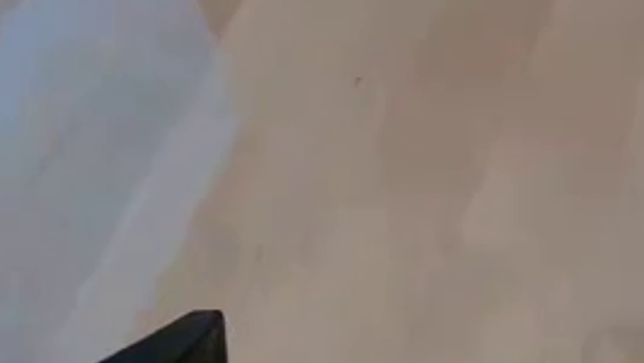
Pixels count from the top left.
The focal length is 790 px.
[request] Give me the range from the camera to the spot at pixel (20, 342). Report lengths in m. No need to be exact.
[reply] 0.31 m.
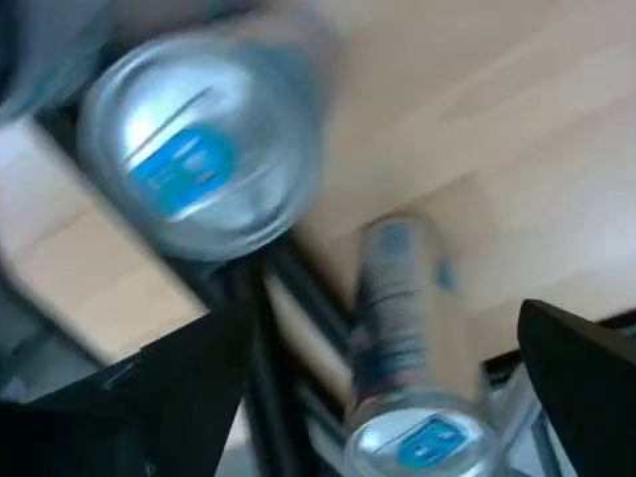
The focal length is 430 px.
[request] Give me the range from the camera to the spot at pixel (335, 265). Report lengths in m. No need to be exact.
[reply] 0.26 m.
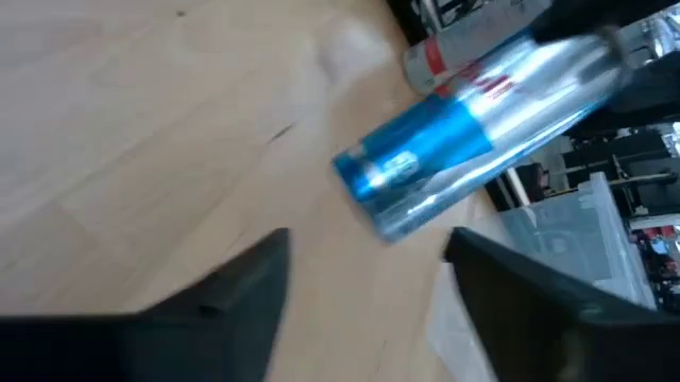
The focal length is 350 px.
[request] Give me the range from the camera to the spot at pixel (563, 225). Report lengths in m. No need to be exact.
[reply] 0.29 m.
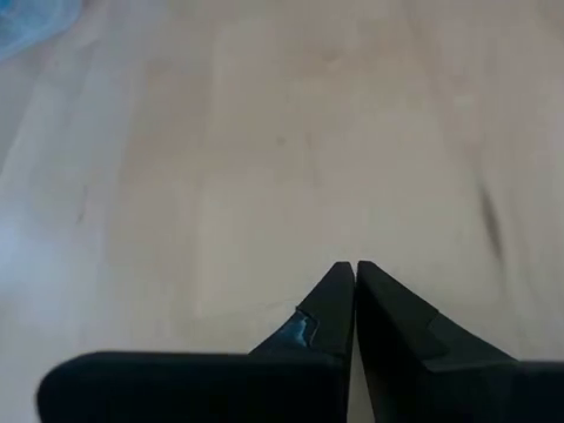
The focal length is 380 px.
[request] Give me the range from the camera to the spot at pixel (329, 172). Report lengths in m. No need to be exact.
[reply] 0.13 m.
